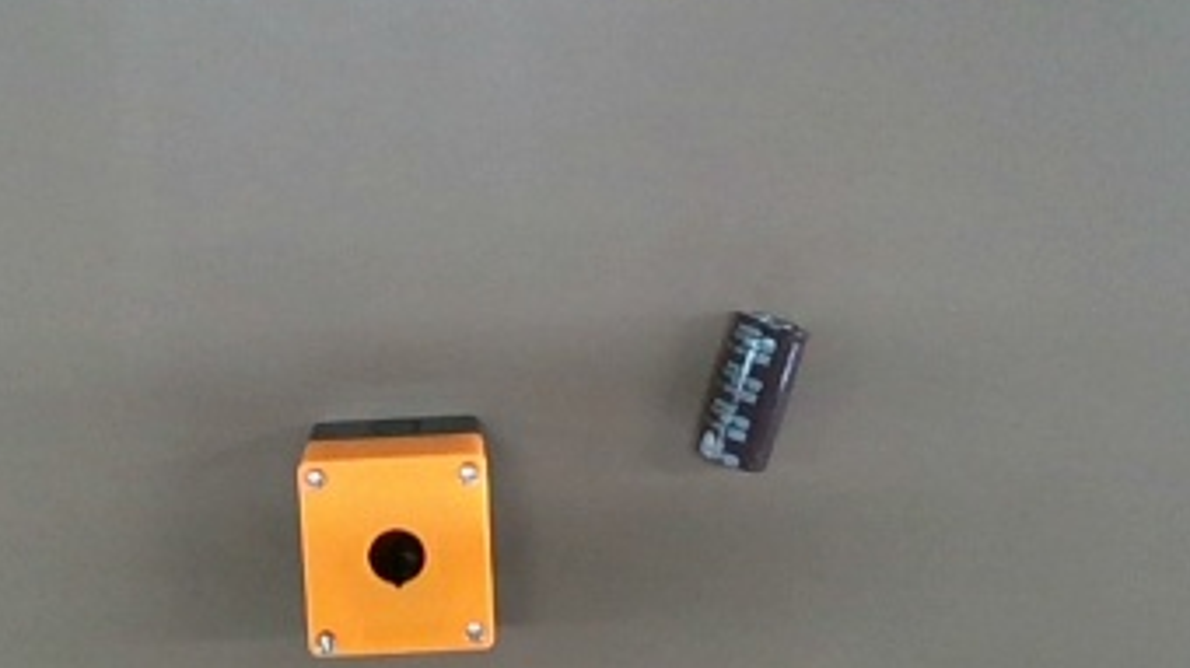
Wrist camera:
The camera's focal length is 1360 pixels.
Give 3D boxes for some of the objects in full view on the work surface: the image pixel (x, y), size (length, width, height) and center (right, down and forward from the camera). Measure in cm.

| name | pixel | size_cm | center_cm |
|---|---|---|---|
| orange box | [397, 543] | [8.5, 7.1, 6.1] | [-8.0, 7.6, 55.0] |
| black cylindrical capacitor | [757, 361] | [6.2, 2.9, 2.6] | [6.2, 2.2, 57.5] |

